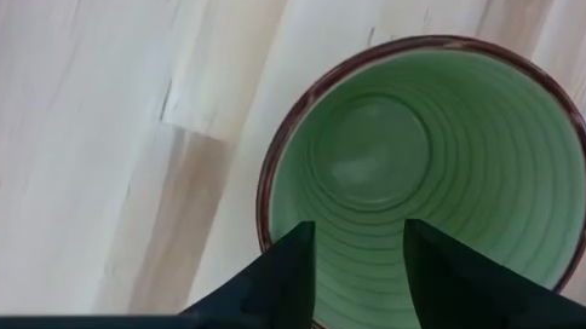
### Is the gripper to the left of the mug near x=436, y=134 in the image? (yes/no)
Yes

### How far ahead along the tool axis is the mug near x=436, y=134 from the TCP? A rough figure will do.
8 centimeters

